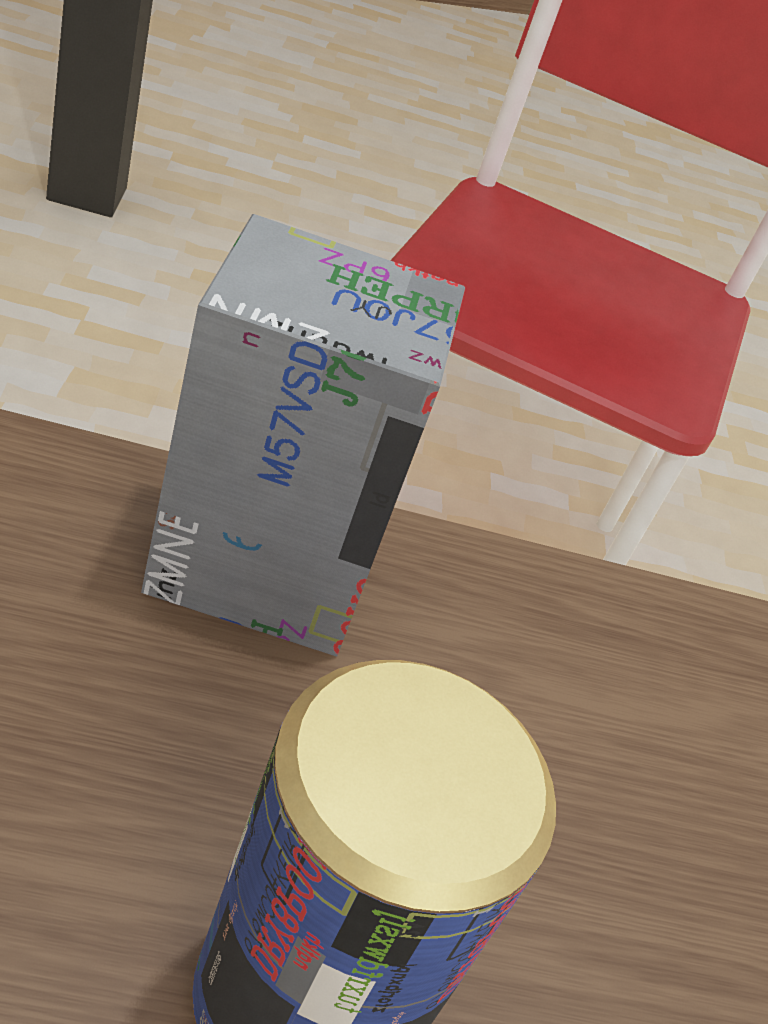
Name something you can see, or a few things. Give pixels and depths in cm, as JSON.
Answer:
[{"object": "box", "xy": [296, 430], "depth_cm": 37.5}]

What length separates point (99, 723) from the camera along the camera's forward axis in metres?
0.39

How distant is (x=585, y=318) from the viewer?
4.765ft

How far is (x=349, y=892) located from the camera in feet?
0.80

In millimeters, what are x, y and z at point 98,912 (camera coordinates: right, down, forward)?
(-84, 118, 345)

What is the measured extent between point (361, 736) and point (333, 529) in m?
0.14

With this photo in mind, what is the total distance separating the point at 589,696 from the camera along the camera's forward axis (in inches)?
18.16

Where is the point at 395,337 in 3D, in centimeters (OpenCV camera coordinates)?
(0.4, -5.5, 36.6)

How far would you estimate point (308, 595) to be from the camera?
0.42 meters

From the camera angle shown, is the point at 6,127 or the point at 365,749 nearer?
the point at 365,749

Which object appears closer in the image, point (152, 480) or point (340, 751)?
point (340, 751)

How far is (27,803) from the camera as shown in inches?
14.31

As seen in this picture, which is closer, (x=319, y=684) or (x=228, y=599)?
(x=319, y=684)

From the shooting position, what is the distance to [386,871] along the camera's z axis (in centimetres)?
24.0

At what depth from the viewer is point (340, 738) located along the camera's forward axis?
261 mm

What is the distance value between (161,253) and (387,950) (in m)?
2.02

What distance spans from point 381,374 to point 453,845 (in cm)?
15.6

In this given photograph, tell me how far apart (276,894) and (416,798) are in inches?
1.54
